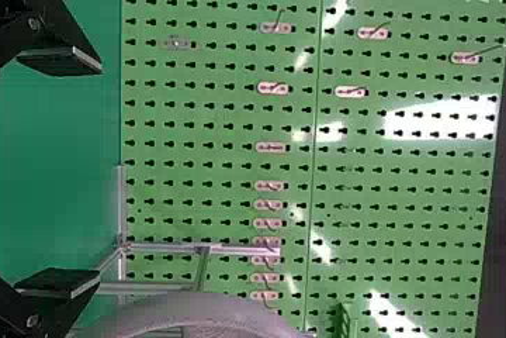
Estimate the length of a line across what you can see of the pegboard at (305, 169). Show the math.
Physical size ~ 97.0 cm
Edges: (128, 169), (491, 169)
Apparent size = 491 - 128 = 363 px
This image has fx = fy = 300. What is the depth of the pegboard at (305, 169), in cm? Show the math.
Distance from the camera = focal length * physical size / apparent size = 300 * 97.0 / 363 = 80.2 cm
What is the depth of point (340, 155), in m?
0.797
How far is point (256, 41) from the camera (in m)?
0.762
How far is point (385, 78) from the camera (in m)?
0.784
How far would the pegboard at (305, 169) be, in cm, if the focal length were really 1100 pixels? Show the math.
Distance from the camera = focal length * physical size / apparent size = 1100 * 97.0 / 363 = 293.9 cm
